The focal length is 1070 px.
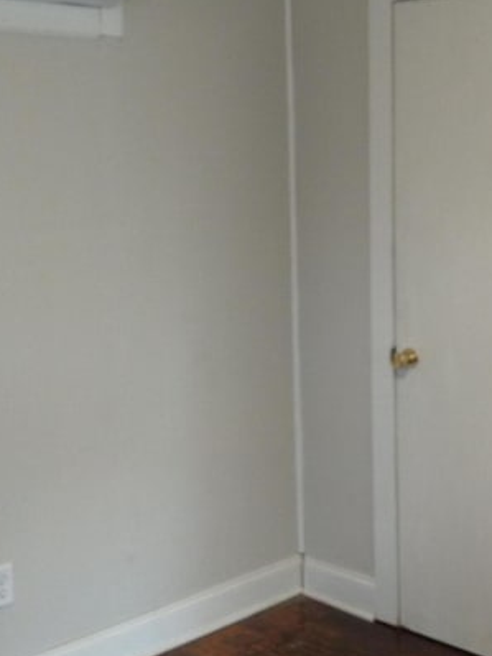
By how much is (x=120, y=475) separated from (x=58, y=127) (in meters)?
1.01

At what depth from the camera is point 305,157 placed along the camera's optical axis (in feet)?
11.3

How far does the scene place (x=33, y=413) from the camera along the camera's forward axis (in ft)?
9.65

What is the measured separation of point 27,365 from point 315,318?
1013 mm

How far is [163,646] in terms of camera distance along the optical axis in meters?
3.29

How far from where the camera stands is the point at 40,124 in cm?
288

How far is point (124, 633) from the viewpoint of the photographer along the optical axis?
3.20 metres

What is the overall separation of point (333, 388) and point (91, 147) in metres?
1.11

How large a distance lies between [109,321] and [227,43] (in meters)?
0.94

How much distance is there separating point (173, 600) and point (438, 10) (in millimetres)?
1931

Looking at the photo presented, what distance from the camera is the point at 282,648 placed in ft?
10.8

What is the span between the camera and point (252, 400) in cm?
348

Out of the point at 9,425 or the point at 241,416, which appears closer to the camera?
the point at 9,425

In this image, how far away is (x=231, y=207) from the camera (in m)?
3.34

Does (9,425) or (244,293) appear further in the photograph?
(244,293)

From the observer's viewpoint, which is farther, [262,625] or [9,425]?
[262,625]

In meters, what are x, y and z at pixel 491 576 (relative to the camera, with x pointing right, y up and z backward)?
(0.72, -0.73, -3.09)

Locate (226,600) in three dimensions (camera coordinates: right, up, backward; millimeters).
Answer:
(-61, -875, -3454)

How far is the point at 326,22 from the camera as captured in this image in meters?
3.31

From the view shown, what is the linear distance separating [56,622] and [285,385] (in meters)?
1.05

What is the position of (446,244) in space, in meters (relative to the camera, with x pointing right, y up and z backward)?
(0.58, 0.24, -3.07)
